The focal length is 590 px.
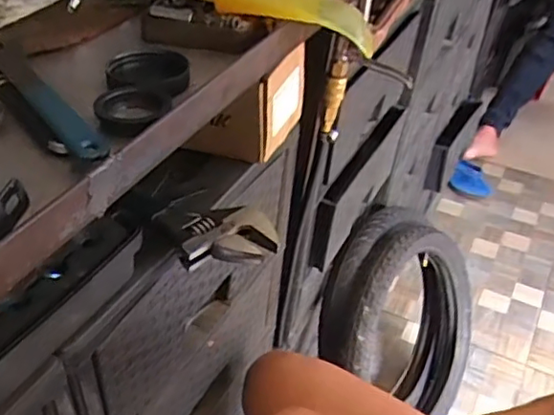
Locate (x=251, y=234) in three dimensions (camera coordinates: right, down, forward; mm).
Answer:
(-21, 23, 458)

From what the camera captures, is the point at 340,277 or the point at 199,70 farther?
the point at 340,277

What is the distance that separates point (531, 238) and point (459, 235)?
193mm

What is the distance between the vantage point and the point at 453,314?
1.26 meters

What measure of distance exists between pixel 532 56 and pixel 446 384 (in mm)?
1359

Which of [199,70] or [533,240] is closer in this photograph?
[199,70]

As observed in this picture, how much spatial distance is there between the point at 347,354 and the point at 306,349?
23.4 centimetres

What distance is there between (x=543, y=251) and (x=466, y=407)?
0.66 meters

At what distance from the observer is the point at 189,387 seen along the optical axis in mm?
581

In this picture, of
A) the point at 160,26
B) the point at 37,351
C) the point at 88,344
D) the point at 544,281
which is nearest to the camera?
the point at 37,351

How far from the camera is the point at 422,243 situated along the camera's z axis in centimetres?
109.8

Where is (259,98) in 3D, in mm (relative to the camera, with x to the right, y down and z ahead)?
(-17, -88, 504)

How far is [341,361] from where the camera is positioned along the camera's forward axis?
3.282ft

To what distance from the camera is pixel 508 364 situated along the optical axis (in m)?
1.39

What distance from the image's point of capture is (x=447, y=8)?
1116 millimetres

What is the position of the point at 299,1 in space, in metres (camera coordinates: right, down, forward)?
(0.013, -0.153, 0.476)

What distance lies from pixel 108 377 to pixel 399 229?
2.511ft

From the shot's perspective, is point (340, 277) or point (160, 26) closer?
point (160, 26)

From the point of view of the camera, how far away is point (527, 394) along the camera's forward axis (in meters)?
1.33

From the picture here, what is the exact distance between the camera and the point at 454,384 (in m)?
1.29

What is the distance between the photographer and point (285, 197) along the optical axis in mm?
657

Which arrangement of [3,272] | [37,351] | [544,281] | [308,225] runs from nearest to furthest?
1. [3,272]
2. [37,351]
3. [308,225]
4. [544,281]

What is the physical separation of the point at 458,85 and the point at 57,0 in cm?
125.1
